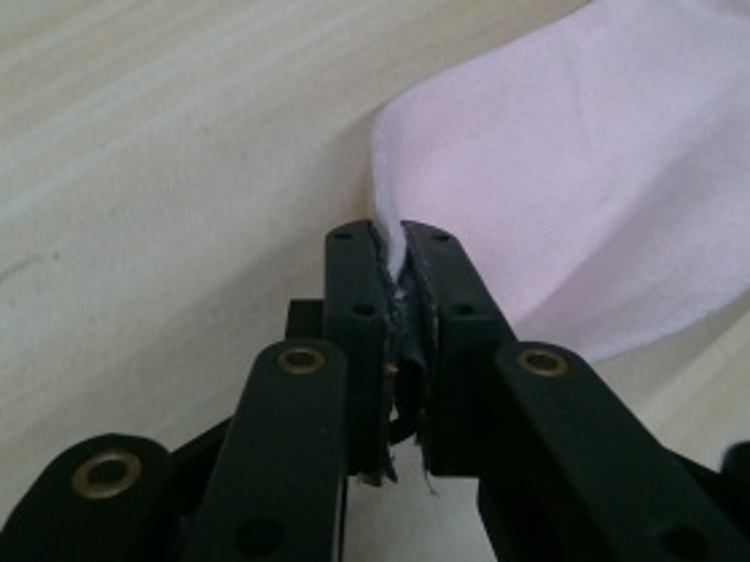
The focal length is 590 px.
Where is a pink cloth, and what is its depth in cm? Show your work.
Location: (643, 151)
Edges: (574, 15), (727, 302)
Apparent size = √((727 - 574)² + (302 - 15)²) = 325 px
Real size ≈ 7.7 cm
Distance = focal length · real size / apparent size = 590 · 7.7 / 325 = 14.0 cm
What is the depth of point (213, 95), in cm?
12.9
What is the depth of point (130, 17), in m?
0.132
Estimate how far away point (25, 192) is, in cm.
11.6
